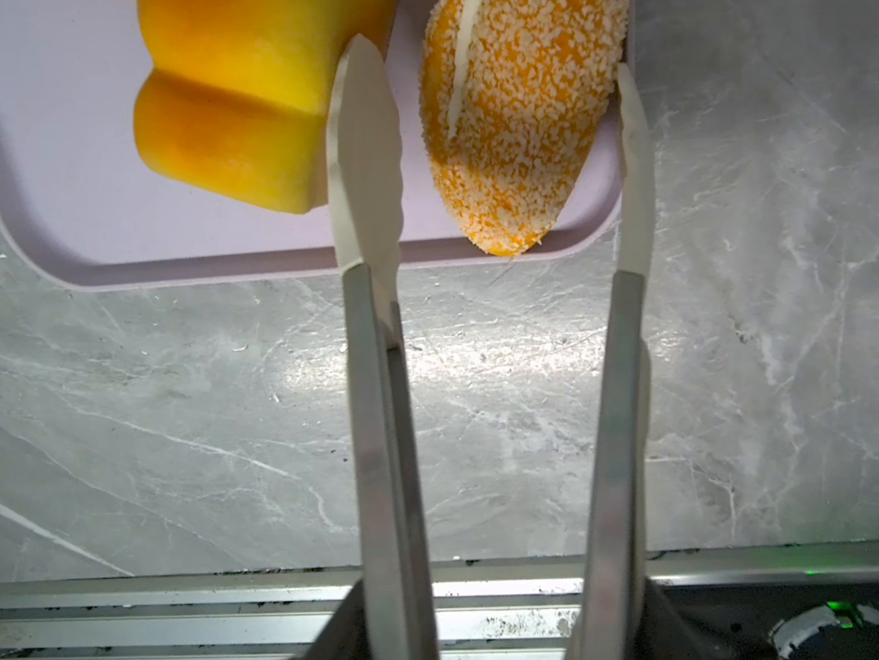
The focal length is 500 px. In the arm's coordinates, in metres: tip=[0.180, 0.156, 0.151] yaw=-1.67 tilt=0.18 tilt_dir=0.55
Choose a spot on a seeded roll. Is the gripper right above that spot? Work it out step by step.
Seeded roll: pixel (517, 70)
Going straight down, the gripper lands at: (527, 327)
Error right in the image ≈ -0.002 m
Error up in the image ≈ 0.095 m
Image right, in the arm's axes = (cos(yaw), sin(yaw)) = (cos(-1.67), sin(-1.67)) = (-0.099, -0.995)
Image up, in the arm's axes = (-sin(yaw), cos(yaw)) = (0.995, -0.099)
Move = error right * image right + error up * image up = -0.002 * (-0.099, -0.995) + 0.095 * (0.995, -0.099) = (0.095, -0.007) m
Goal = tip + move = (0.180, 0.156) + (0.095, -0.007) = (0.275, 0.149) m
Distance to move = sqrt(0.095^2 + (-0.007)^2) = 0.095 m
Lined up (within 0.02 m)? 0.095 >= 0.02, so no
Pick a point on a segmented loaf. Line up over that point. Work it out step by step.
Segmented loaf: pixel (241, 62)
Going straight down, the gripper lands at: (527, 327)
Error right in the image ≈ -0.073 m
Error up in the image ≈ 0.095 m
Image right, in the arm's axes = (cos(yaw), sin(yaw)) = (cos(-1.67), sin(-1.67)) = (-0.099, -0.995)
Image up, in the arm's axes = (-sin(yaw), cos(yaw)) = (0.995, -0.099)
Move = error right * image right + error up * image up = -0.073 * (-0.099, -0.995) + 0.095 * (0.995, -0.099) = (0.102, 0.063) m
Goal = tip + move = (0.180, 0.156) + (0.102, 0.063) = (0.282, 0.219) m
Distance to move = sqrt(0.102^2 + 0.063^2) = 0.120 m
Lined up already (within 0.02 m)? 0.120 >= 0.02, so no
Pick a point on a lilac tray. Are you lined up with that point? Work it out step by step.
Lilac tray: pixel (9, 117)
Going straight down, the gripper lands at: (527, 327)
Error right in the image ≈ -0.221 m
Error up in the image ≈ 0.086 m
Image right, in the arm's axes = (cos(yaw), sin(yaw)) = (cos(-1.67), sin(-1.67)) = (-0.099, -0.995)
Image up, in the arm's axes = (-sin(yaw), cos(yaw)) = (0.995, -0.099)
Move = error right * image right + error up * image up = -0.221 * (-0.099, -0.995) + 0.086 * (0.995, -0.099) = (0.107, 0.211) m
Goal = tip + move = (0.180, 0.156) + (0.107, 0.211) = (0.287, 0.367) m
Distance to move = sqrt(0.107^2 + 0.211^2) = 0.237 m
Lined up (within 0.02 m)? 0.237 >= 0.02, so no
